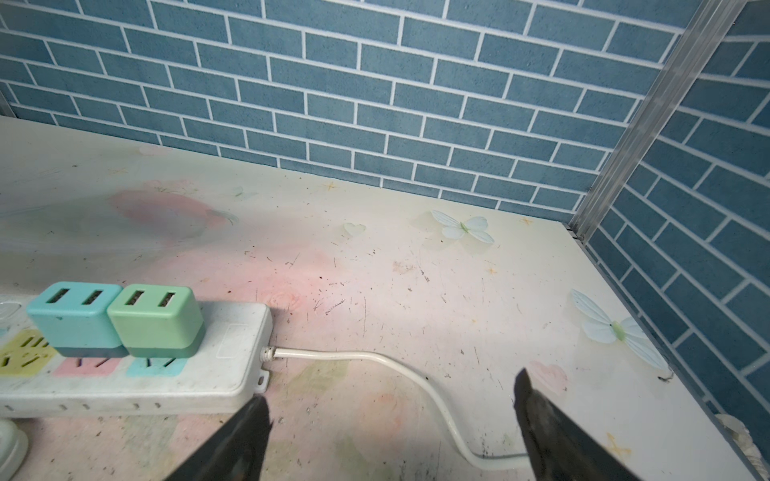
In the camera view, which side of the teal plug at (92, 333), right or left, faces away from the gripper?
Answer: left
Do you disagree or agree: the gripper isn't to the left of the white power strip in the wrist camera image.
Answer: agree
Suppose something hits the white power strip on the side opposite the teal plug. Does the white power strip move left or right in the image?
Answer: left
